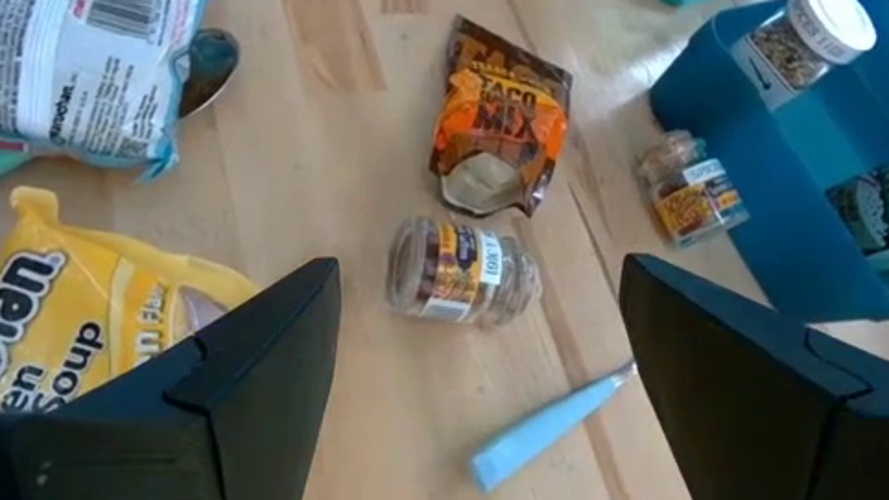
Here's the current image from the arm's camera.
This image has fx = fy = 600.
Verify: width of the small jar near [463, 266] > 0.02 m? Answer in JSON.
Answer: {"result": true}
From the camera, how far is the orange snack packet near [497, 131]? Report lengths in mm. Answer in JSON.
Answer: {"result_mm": 292}
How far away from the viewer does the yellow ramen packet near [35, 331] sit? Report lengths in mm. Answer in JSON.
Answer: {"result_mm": 175}
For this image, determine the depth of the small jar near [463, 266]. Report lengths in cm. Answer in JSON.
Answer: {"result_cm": 24.0}
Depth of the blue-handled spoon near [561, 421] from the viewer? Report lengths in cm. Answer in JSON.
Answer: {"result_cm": 26.2}
